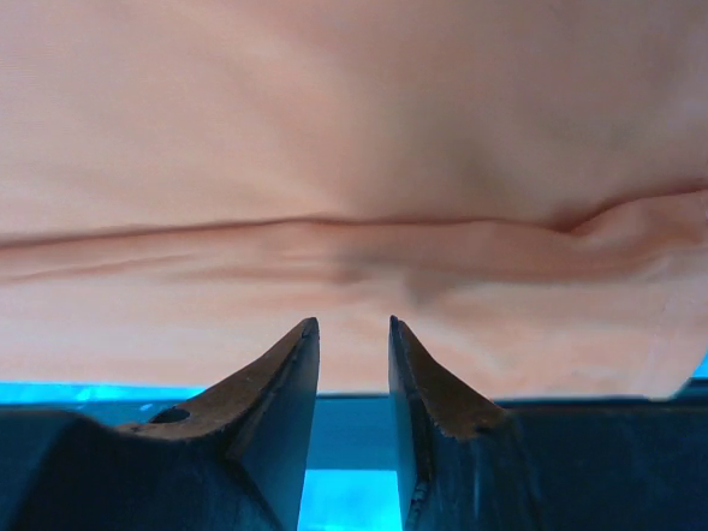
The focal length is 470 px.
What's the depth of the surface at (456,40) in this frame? approximately 9.2 centimeters
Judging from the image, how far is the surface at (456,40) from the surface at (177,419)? approximately 8.5 centimeters
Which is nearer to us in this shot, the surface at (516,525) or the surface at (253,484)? the surface at (516,525)
